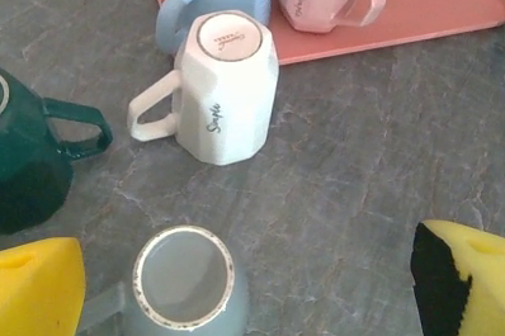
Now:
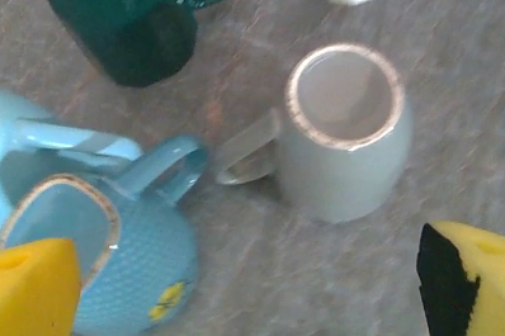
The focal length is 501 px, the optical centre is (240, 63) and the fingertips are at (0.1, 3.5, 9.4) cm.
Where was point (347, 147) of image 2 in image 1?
[181, 328]
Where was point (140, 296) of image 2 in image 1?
out of view
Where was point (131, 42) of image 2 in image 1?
[0, 196]
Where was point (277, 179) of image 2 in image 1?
out of view
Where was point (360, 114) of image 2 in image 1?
[197, 296]
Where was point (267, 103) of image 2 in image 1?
[125, 263]
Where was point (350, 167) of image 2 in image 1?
out of view
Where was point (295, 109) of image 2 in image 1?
[138, 288]
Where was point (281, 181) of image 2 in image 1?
out of view
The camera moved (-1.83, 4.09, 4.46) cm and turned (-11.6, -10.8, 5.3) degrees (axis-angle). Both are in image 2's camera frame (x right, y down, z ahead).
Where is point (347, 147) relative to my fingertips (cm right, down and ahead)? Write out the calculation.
Same point in image 1: (181, 328)
Lens distortion: small
With the camera's turn undone = (181, 328) rotated by (11.6, 10.8, -5.3) degrees = (295, 209)
Shift in y = 209 − 147 = 62 px
Pixels from centre = 209 − 63 = 146 px
Depth = (focal length × move down − pixels from centre × move ahead) ÷ shift = (501 × 4.09 − 146 × 4.46) ÷ 62 = (2049.09 − 651.16) ÷ 62 = 1397.93 ÷ 62 = 22.5 cm
Right of the camera = (x − centre x) × depth ÷ focal length = (347 − 240) × 22.5 ÷ 501 = 4.8 cm
Down from the camera = (y − centre y) × depth ÷ focal length = (147 − 63) × 22.5 ÷ 501 = 3.8 cm
From the fingertips = (right, down, depth) − fingertips = (4.8, 3.8, 22.5) − (0.1, 3.5, 9.4) = (4.7, 0.3, 13.1) cm
Between the fingers? no
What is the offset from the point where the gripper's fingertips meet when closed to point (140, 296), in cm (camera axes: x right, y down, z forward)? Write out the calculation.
Same point in image 1: out of view, so can't triangulate
Estimated depth ≈ 23.2 cm
Right of the camera = (x − centre x) × depth ÷ focal length = (140 − 240) × 23.2 ÷ 501 = -4.6 cm
Down from the camera = (y − centre y) × depth ÷ focal length = (296 − 63) × 23.2 ÷ 501 = 10.8 cm
From the fingertips = (right, down, depth) − fingertips = (-4.6, 10.8, 23.2) − (0.1, 3.5, 9.4) = (-4.7, 7.3, 13.8) cm
Between the fingers? no
